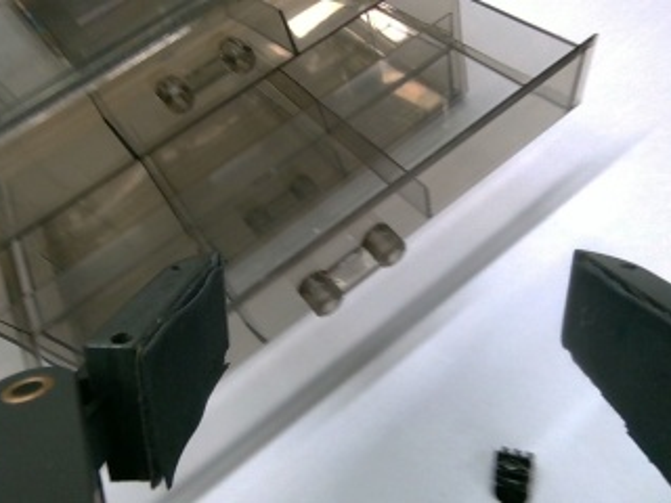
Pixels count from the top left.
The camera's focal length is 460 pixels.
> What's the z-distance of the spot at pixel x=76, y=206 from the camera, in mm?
161 mm.
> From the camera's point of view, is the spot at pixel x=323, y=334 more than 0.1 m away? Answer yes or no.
Yes.
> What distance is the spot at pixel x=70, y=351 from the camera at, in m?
0.190 m.
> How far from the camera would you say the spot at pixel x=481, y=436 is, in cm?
14.7 cm.
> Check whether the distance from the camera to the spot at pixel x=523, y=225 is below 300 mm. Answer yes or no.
Yes.
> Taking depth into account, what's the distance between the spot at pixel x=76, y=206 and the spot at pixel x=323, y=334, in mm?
102 mm.
